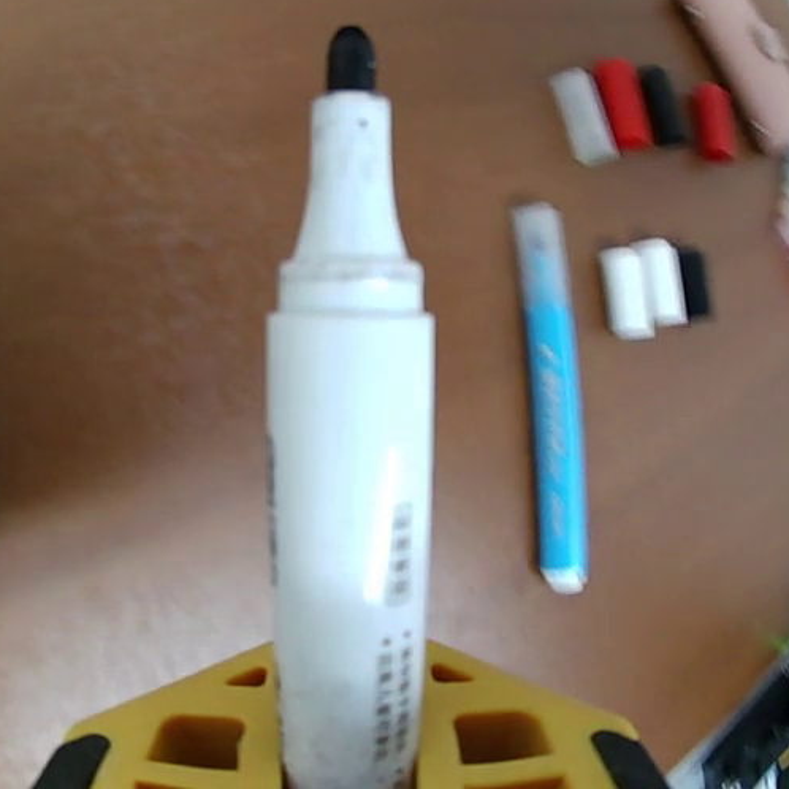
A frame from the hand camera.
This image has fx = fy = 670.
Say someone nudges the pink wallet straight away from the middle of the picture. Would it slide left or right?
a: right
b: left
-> a
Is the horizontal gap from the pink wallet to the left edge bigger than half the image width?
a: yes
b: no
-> a
